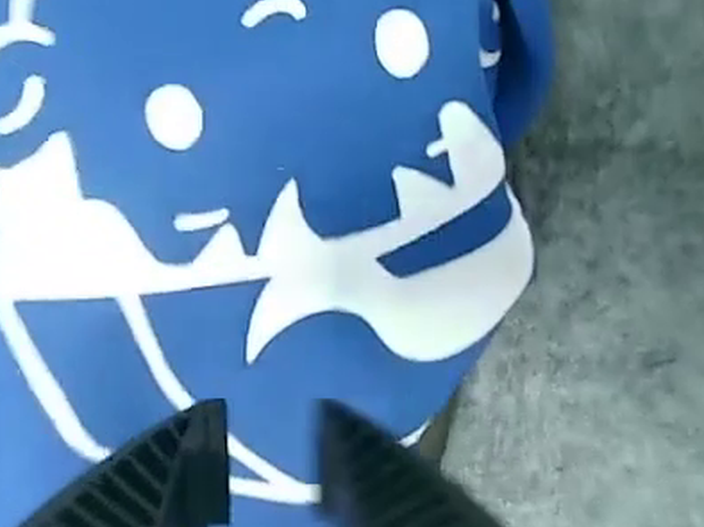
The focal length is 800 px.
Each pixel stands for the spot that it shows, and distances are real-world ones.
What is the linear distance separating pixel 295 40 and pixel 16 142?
0.052 m

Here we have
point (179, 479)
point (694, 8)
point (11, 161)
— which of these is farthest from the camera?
point (694, 8)

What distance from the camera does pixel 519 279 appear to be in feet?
0.550

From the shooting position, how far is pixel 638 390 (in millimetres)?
198

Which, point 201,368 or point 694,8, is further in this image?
point 694,8

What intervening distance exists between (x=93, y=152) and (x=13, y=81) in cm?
2.0

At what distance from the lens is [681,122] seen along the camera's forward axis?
192 mm

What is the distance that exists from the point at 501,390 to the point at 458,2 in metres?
0.094

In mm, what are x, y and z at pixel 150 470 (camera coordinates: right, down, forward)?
(-29, 30, 112)

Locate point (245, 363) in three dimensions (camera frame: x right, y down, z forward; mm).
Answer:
(-20, 19, 154)

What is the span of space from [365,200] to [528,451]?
0.086 meters

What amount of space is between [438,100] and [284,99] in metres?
0.028

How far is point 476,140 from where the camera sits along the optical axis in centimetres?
15.3

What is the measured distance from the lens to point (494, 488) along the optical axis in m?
0.203

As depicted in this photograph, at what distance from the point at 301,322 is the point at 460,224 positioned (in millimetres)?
36

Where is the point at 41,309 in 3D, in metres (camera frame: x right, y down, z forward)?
(-0.055, 0.008, 0.138)

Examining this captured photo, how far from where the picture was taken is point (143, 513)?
3.94 inches

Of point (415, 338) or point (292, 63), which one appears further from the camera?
point (415, 338)

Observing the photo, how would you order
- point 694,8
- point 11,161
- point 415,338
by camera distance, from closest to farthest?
point 11,161 → point 415,338 → point 694,8

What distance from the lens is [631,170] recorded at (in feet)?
0.634

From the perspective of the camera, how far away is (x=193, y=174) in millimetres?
141

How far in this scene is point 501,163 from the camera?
0.157m

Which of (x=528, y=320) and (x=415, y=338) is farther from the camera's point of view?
(x=528, y=320)
